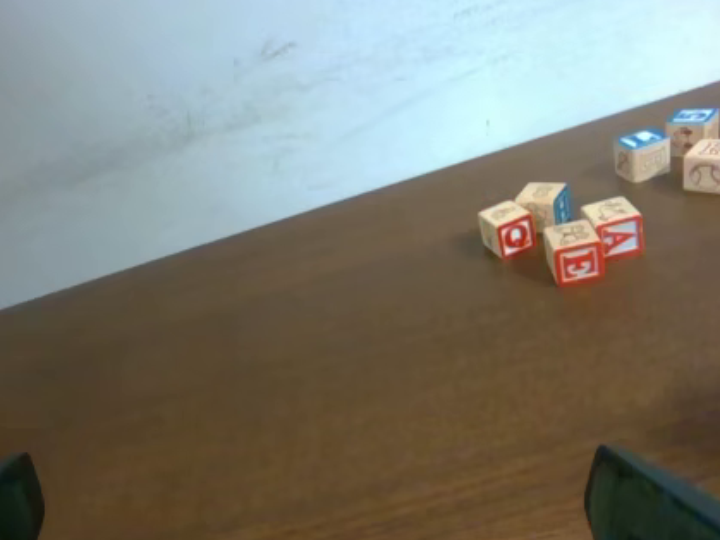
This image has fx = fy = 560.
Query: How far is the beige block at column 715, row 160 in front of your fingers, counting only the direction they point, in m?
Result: 0.322
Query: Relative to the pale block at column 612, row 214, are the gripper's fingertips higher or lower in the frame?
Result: lower
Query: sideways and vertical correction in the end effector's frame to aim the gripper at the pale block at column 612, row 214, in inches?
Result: right by 7.9 / down by 2.1
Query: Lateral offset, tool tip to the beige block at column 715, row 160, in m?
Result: right by 0.284
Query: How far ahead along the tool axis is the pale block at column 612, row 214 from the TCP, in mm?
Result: 289
